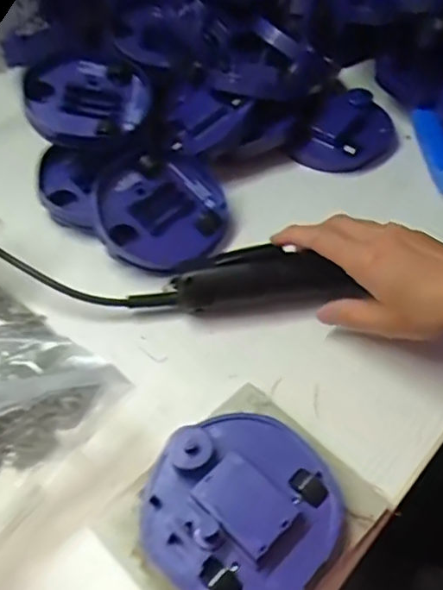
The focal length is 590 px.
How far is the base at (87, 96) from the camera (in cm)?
52.2
